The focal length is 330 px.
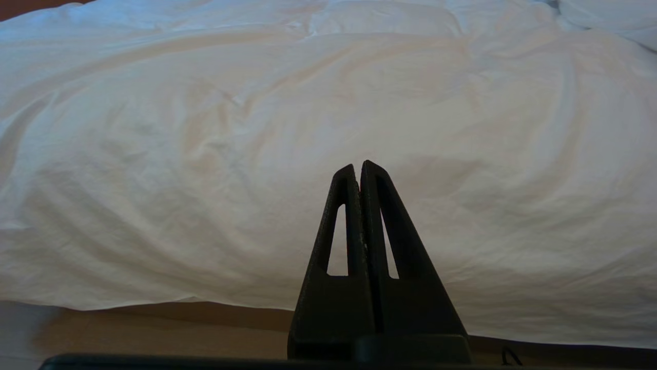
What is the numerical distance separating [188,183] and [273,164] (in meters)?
0.102

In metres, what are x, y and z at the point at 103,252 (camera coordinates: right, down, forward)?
(-0.289, 0.079, 0.424)

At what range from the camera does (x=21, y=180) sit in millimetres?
408

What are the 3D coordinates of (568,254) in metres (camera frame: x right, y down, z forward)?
(0.239, 0.063, 0.333)

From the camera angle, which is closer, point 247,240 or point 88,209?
point 247,240

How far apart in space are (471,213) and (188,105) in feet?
1.184

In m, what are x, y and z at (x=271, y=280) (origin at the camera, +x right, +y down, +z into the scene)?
(-0.068, 0.103, 0.388)

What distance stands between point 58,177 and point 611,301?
63.9cm

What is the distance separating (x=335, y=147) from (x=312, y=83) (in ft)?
0.436

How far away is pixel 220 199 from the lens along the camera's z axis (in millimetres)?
377

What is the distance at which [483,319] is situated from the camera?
382mm

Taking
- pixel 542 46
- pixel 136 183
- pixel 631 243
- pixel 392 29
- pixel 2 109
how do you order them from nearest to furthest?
pixel 631 243
pixel 136 183
pixel 2 109
pixel 542 46
pixel 392 29

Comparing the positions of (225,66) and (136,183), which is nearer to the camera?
(136,183)

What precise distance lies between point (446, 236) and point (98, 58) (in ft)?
1.895

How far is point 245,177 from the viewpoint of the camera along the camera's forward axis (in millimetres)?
374

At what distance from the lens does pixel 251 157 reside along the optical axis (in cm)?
38.0

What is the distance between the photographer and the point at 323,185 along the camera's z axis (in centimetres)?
35.6

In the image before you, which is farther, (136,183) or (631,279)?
(136,183)

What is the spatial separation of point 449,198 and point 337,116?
0.520 feet

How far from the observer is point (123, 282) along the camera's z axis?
44.8 centimetres

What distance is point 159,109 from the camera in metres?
0.420

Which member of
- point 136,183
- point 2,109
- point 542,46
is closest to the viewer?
point 136,183

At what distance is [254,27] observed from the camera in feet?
2.175
